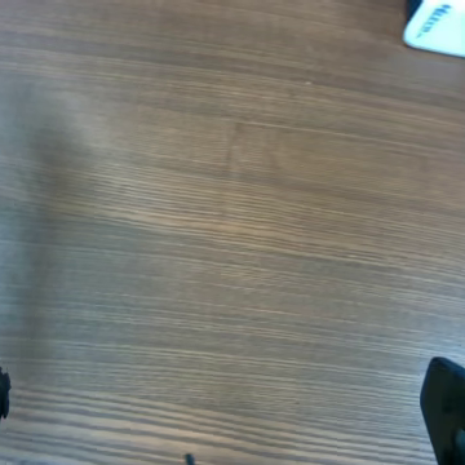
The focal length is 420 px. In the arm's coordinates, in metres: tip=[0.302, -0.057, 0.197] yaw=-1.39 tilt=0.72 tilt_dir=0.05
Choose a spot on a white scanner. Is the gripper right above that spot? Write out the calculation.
White scanner: pixel (461, 27)
Going straight down, the gripper lands at: (175, 356)
Error right in the picture ≈ 0.233 m
Error up in the picture ≈ 0.274 m
Picture right, in the arm's axes = (cos(yaw), sin(yaw)) = (cos(-1.39), sin(-1.39)) = (0.180, -0.984)
Picture up, in the arm's axes = (-sin(yaw), cos(yaw)) = (0.984, 0.180)
Move = error right · picture right + error up · picture up = 0.233 · (0.180, -0.984) + 0.274 · (0.984, 0.180) = (0.312, -0.180) m
New position = tip + move = (0.302, -0.057) + (0.312, -0.180) = (0.614, -0.237) m
Length of the move = √(0.312² + (-0.180)²) = 0.360 m
Lined up (within 0.02 m)? 0.360 ≥ 0.02, so no
